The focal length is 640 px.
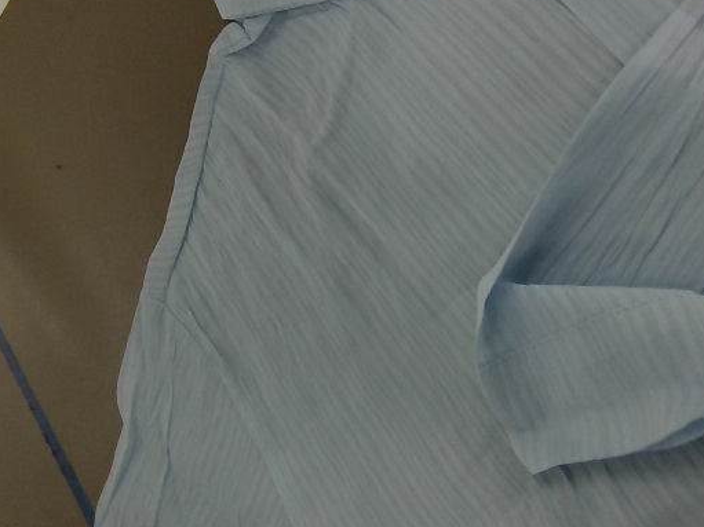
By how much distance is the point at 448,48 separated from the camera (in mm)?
266

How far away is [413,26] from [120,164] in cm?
19.1

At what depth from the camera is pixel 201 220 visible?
13.31 inches

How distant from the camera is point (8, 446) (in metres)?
0.428

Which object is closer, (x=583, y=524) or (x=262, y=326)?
(x=583, y=524)

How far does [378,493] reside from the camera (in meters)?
0.292

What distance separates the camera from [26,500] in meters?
0.421

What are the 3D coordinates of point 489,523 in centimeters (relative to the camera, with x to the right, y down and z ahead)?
(5.7, 10.7, 26.7)

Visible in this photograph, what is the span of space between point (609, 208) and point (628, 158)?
1.9 cm

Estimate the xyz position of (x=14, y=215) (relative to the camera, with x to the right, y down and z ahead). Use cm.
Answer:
(-22.2, -3.2, 41.8)

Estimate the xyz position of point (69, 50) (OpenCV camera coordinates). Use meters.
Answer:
(-0.173, -0.131, 0.385)

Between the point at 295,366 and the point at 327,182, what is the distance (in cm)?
9.1

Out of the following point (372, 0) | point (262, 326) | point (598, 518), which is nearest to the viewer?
point (598, 518)

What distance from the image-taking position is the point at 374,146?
286 mm

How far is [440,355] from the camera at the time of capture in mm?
275

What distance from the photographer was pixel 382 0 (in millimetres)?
281

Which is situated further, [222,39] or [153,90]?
[153,90]

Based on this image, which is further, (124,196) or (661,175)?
(124,196)

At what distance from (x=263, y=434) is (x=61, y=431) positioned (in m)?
0.160

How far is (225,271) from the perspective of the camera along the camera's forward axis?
1.087 ft

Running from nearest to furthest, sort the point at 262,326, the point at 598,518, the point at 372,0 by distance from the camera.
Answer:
the point at 598,518 < the point at 372,0 < the point at 262,326

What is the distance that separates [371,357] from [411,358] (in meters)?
0.020

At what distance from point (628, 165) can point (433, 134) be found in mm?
80
